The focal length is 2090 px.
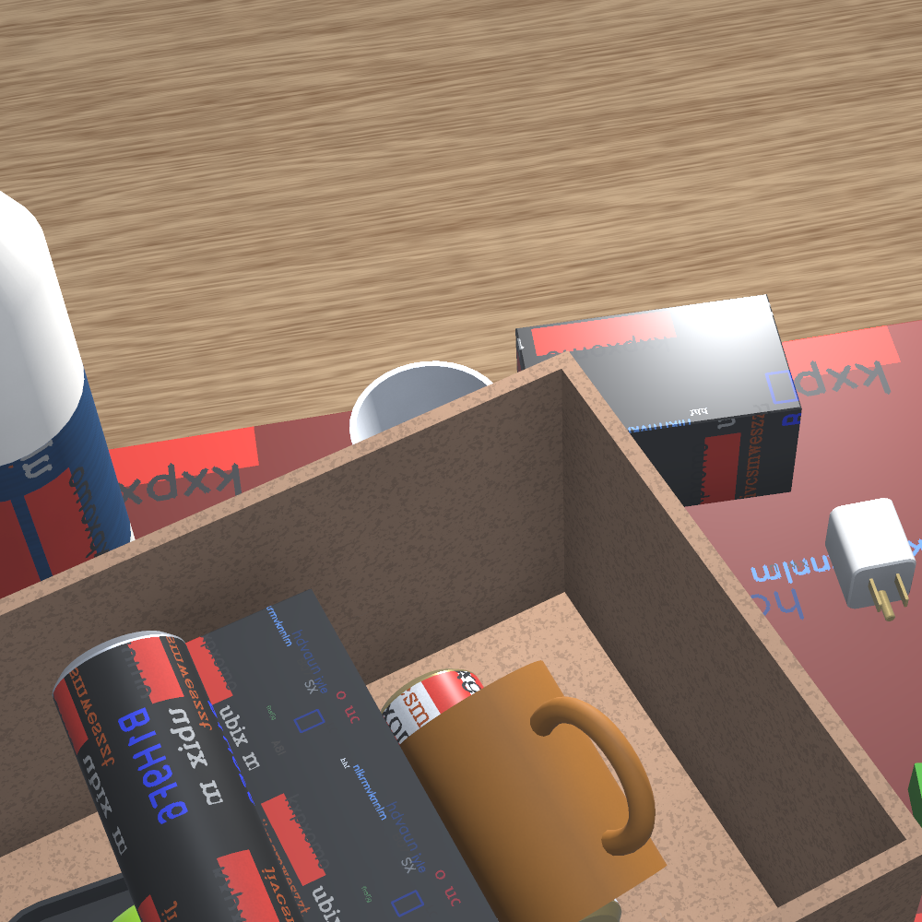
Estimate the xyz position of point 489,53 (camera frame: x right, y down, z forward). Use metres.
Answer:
(0.030, -0.439, 2.257)

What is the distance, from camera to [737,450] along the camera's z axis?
997 mm

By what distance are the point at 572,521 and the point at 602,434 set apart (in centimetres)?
9.6

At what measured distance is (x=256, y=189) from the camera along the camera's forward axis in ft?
7.050

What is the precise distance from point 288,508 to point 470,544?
11.4cm

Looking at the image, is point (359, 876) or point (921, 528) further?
point (921, 528)

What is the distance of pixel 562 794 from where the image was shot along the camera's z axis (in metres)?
0.789

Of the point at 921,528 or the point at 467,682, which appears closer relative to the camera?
the point at 467,682

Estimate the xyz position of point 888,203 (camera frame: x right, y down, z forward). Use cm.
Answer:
(42.7, -25.8, 209.5)

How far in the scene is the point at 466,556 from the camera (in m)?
0.934

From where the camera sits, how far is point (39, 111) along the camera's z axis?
2.235m

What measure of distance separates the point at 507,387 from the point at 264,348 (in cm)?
117.9

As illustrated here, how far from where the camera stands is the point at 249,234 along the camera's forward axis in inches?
83.11

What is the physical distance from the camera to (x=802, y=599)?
3.260 ft

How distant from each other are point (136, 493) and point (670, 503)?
335mm

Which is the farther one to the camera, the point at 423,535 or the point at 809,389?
the point at 809,389

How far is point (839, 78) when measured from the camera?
220.7cm

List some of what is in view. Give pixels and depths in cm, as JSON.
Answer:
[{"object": "mug", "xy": [538, 797], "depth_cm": 78.7}]
